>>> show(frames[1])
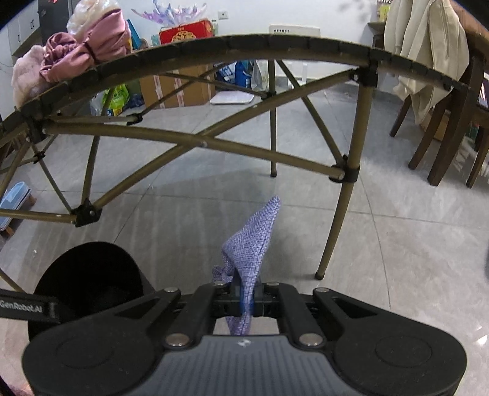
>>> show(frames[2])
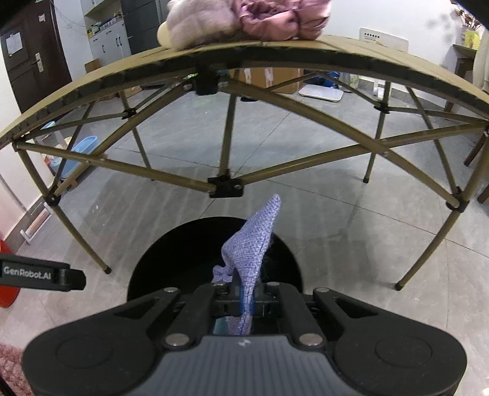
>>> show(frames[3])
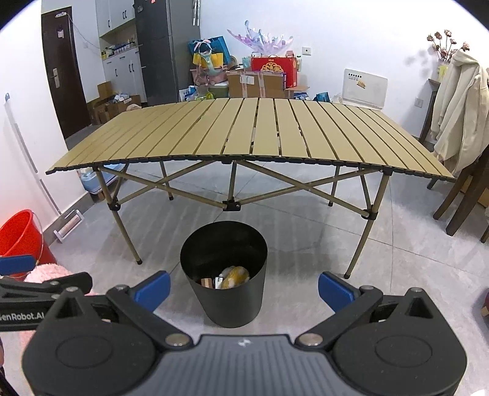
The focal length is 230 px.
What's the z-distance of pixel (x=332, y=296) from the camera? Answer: 0.113 m
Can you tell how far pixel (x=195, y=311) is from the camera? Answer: 0.717 m
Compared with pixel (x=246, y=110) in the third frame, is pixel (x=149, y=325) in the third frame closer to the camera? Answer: yes
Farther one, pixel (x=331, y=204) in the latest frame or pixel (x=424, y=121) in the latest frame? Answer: pixel (x=424, y=121) in the latest frame
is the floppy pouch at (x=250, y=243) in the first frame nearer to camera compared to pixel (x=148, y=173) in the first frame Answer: yes
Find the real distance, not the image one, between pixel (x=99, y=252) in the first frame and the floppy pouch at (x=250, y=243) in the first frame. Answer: 0.296 m
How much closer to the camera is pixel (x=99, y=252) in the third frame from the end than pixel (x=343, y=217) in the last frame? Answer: 0.735 m
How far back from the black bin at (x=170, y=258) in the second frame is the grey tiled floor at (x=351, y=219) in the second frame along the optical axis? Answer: 0.324 m
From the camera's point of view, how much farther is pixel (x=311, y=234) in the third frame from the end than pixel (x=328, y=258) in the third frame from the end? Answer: 0.160 m
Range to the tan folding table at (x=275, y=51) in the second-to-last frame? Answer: 0.122 m
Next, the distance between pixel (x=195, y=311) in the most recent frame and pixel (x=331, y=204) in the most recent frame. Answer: 0.827 m
